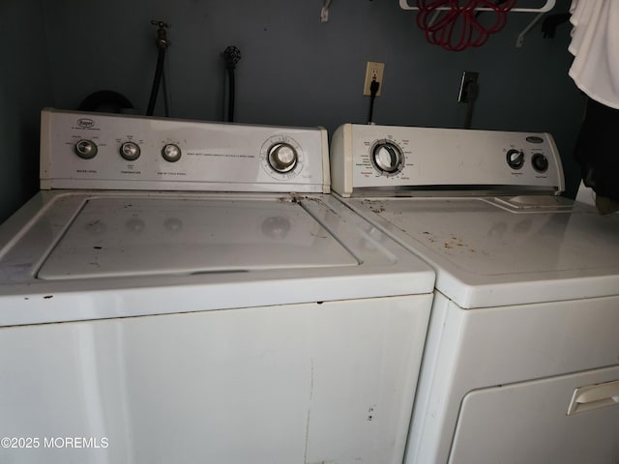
[request] The washer lid located at x=189, y=239 — depth, in cm?
[reply] 89.4 cm
[request] depth of the washer timer dial located at x=281, y=158
Give it in cm.
[reply] 120.8 cm
[request] Which one's nearer, point x=9, y=304 or point x=445, y=397?
[reply] point x=9, y=304
